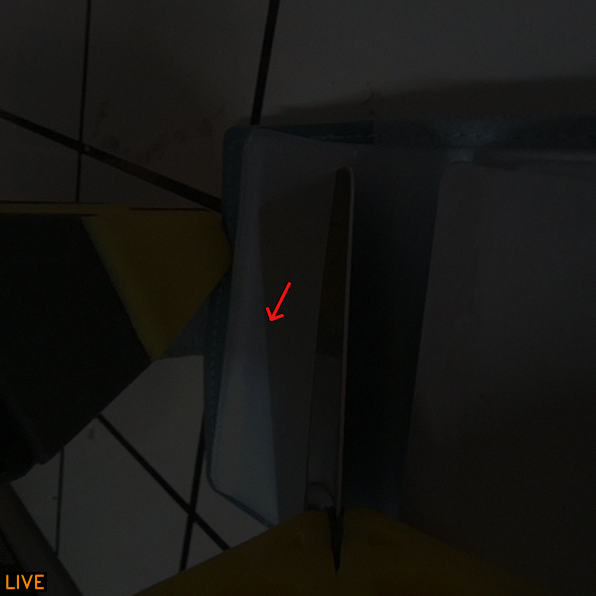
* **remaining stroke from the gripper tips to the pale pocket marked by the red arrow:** 5 centimetres.
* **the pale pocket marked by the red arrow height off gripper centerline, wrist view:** 2 centimetres up.
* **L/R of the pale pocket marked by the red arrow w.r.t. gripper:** Left.
